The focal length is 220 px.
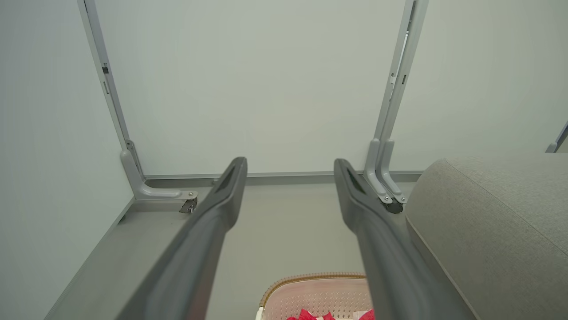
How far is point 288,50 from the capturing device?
0.710 m

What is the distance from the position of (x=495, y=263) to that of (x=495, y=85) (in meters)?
0.807

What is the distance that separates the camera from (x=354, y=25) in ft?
2.290

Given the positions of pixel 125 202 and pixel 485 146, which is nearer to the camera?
pixel 125 202

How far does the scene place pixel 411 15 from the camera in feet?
2.338

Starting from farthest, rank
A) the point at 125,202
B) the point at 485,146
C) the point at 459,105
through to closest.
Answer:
the point at 485,146, the point at 459,105, the point at 125,202

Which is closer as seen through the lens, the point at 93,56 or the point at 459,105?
the point at 93,56

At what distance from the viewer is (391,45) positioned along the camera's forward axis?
2.432ft

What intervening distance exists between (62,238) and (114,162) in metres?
0.247

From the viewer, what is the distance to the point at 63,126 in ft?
1.501

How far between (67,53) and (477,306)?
3.429 feet

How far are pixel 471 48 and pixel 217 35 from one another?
2.970 ft

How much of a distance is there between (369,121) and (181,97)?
0.709 m

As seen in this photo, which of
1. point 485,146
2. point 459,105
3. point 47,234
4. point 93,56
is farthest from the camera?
point 485,146

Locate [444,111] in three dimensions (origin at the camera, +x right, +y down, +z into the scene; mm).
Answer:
(664, -170, 876)

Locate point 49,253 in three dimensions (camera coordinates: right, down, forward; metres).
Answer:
(-0.487, 0.209, 0.415)

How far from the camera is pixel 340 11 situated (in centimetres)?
67.5

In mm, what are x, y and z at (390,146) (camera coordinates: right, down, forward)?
(450, -26, 912)

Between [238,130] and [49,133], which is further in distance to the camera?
[238,130]

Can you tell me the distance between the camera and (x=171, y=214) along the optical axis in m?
0.794

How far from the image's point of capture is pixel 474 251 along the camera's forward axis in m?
0.436

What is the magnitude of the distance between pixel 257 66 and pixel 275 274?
648 millimetres

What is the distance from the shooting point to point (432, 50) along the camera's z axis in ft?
2.493
